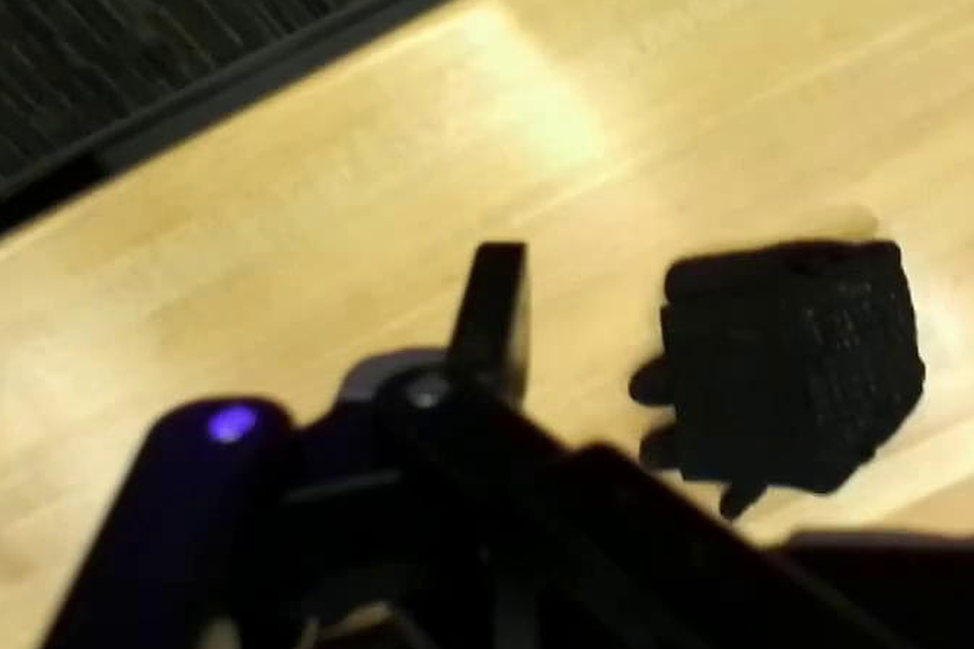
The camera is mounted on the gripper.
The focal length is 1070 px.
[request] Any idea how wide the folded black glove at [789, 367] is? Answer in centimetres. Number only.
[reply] 11.7
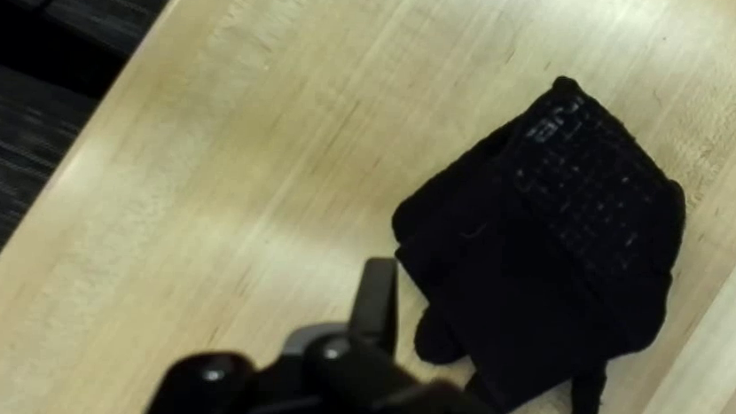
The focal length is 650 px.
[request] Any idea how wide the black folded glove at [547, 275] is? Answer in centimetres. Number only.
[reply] 10.2
